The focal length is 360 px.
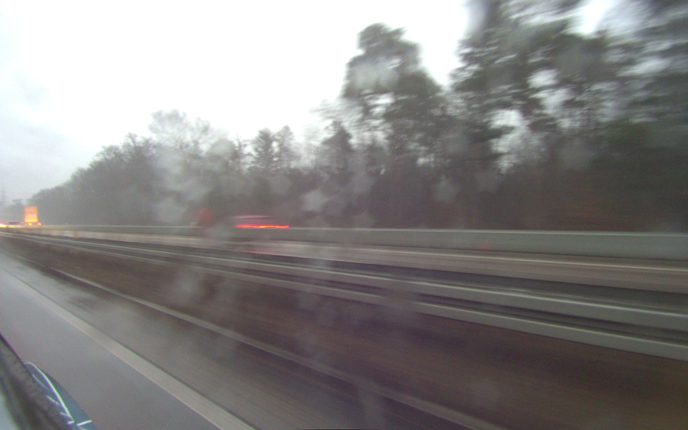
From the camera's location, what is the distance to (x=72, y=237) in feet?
45.8

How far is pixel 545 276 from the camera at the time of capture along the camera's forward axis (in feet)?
11.3

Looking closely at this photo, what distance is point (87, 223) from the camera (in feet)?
36.3

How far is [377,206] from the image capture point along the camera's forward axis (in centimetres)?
418

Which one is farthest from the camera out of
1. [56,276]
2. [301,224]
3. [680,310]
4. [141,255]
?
[56,276]

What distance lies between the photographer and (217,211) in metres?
54.9

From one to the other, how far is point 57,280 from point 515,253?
36.5 ft

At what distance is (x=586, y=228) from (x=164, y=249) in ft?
27.0

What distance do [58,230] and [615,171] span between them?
2960 centimetres

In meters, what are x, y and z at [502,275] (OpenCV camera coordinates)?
(1.73, 0.64, 3.77)

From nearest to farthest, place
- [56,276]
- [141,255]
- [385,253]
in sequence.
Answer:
[385,253] → [141,255] → [56,276]

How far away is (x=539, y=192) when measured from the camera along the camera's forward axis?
28.0 m

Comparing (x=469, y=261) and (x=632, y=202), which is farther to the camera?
(x=632, y=202)

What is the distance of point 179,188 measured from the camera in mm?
70622

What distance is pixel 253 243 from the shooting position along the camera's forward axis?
214 inches

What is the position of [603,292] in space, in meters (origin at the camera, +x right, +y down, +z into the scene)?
(2.39, 0.69, 3.23)

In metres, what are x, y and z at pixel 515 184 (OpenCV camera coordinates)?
(14.54, -2.39, 29.44)

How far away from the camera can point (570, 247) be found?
291cm

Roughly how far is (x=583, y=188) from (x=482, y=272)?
79.8ft

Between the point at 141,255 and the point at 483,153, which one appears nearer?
the point at 141,255

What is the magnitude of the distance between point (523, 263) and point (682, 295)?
125 cm

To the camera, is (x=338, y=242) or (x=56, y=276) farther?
(x=56, y=276)

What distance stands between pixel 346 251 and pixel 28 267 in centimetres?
1359
